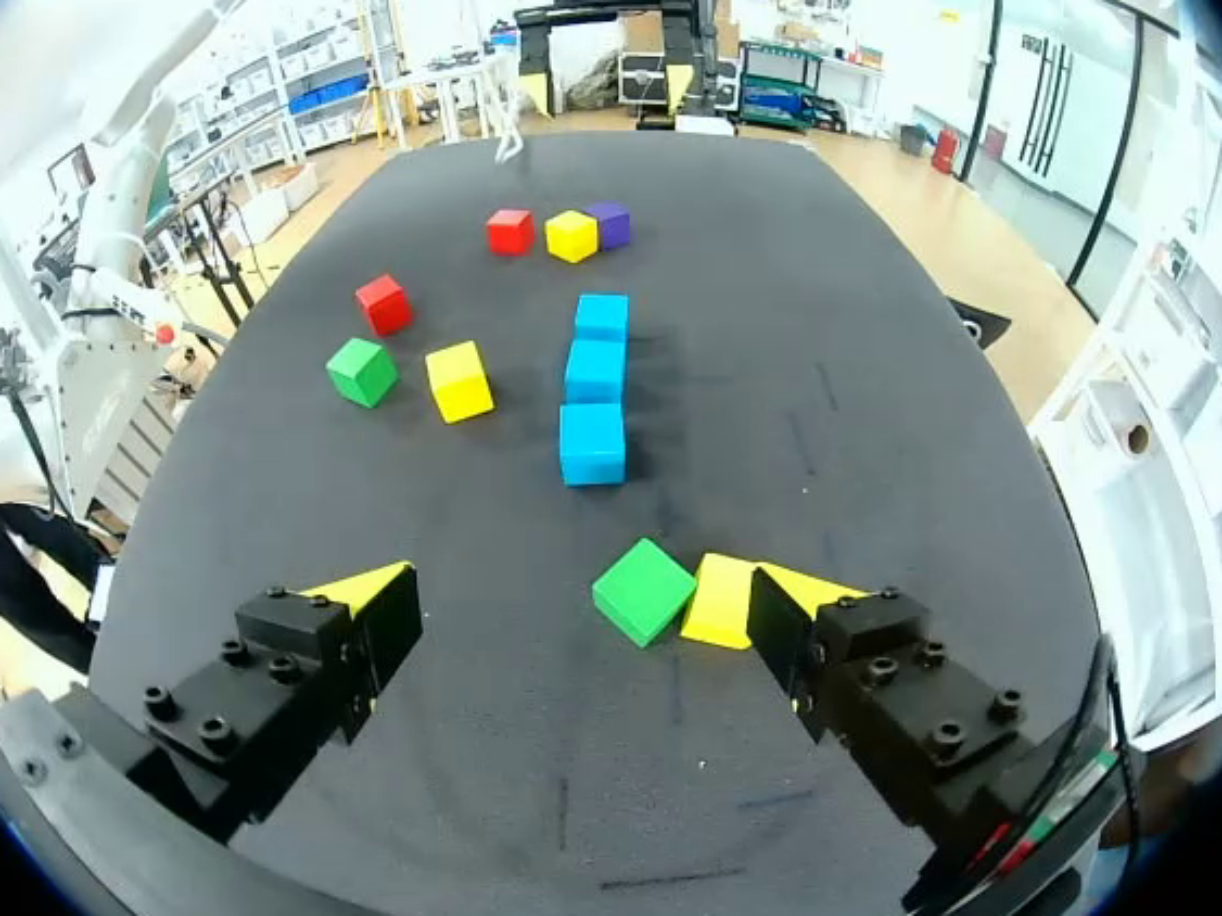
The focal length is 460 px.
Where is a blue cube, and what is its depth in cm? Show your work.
Location: (593, 426)
Opposite edges: (592, 404), (592, 485)
Apparent size = 485 - 404 = 81 px
True size ≈ 3.9 cm
Distance = focal length · true size / apparent size = 460 · 3.9 / 81 = 22.1 cm
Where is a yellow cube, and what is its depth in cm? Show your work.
Location: (459, 380)
Opposite edges: (447, 347), (470, 415)
Apparent size = √((470 - 447)² + (415 - 347)²) = 72 px
True size ≈ 4.1 cm
Distance = focal length · true size / apparent size = 460 · 4.1 / 72 = 26.2 cm
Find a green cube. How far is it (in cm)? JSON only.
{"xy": [641, 593], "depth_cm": 16.5}
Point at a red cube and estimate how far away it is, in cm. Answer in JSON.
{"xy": [385, 304], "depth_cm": 29.9}
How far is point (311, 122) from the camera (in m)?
3.236
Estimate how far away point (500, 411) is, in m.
0.264
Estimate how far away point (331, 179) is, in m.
2.823
